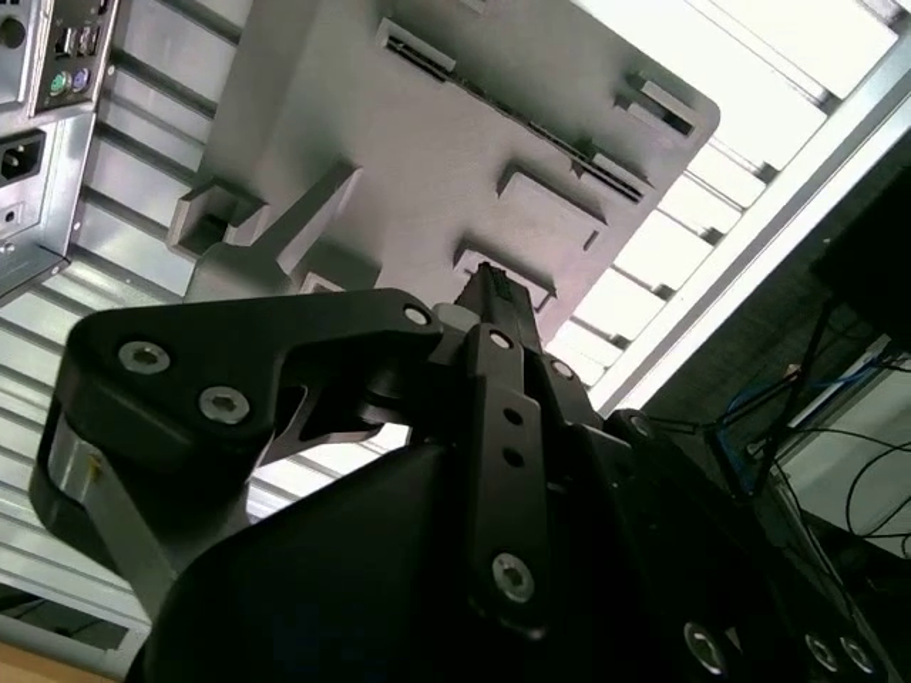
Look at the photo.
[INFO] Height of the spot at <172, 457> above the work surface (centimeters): 25
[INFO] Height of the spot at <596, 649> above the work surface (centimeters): 26
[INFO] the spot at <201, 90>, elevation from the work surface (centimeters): 0
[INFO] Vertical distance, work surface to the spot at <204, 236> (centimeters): 3
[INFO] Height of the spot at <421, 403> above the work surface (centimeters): 21
